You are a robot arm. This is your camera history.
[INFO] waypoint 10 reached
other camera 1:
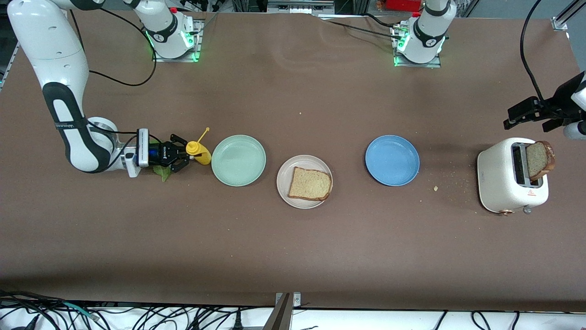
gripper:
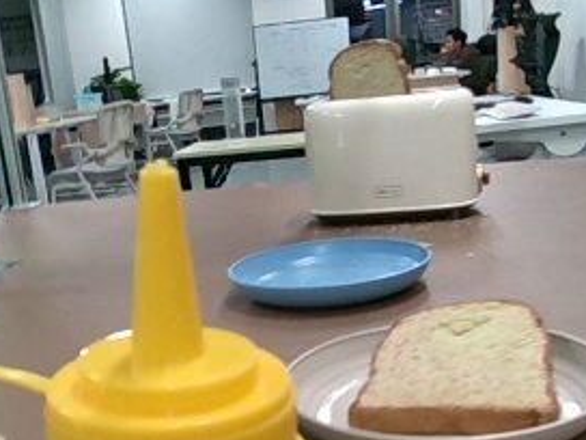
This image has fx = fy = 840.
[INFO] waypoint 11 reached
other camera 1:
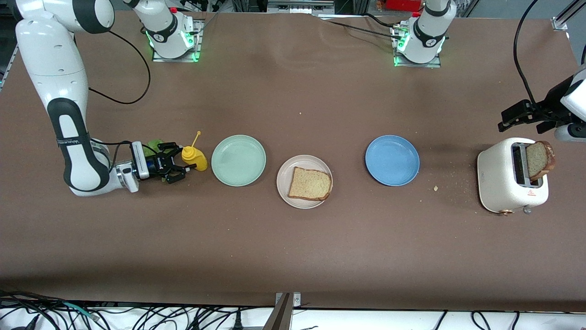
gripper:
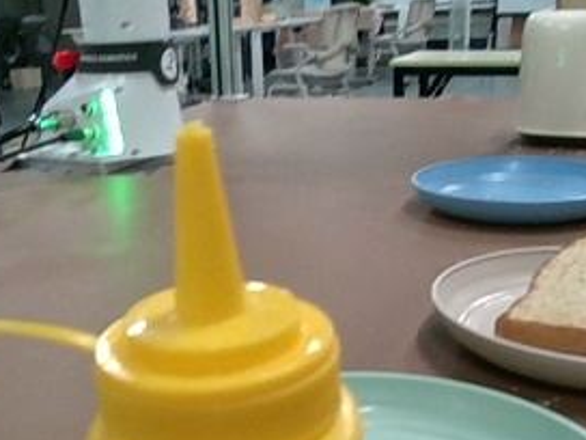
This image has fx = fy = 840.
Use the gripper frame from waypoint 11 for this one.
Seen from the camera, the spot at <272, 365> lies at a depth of 4.6 in.
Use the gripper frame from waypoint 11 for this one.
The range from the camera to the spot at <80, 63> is 42.4 in.
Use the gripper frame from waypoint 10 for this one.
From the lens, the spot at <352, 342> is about 22.9 in away.
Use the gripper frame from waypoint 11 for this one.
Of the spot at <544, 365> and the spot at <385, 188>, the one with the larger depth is the spot at <385, 188>.
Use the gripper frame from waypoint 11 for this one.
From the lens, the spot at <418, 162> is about 40.2 in away.
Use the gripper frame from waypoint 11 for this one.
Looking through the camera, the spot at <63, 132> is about 42.7 in away.
